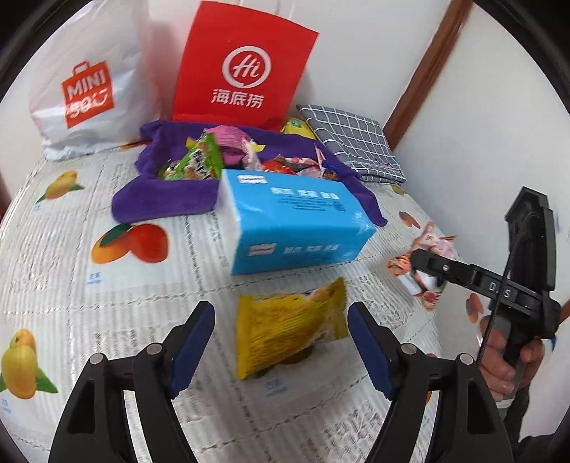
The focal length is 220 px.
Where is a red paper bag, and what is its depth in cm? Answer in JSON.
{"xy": [258, 76], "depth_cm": 30.0}
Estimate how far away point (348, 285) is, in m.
0.230
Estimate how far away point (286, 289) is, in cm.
20.2
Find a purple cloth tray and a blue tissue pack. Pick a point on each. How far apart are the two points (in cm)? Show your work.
Purple cloth tray: at (145, 198), depth ≈ 18.3 cm
Blue tissue pack: at (278, 220), depth ≈ 17.3 cm
Difference across the image ≈ 13.4 cm
Depth difference = 18.3 - 17.3 = 1.0 cm
Total distance = √(difference across the image² + depth difference²) = √(13.4² + 1.0²) = 13.4 cm
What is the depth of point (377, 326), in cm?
8.6
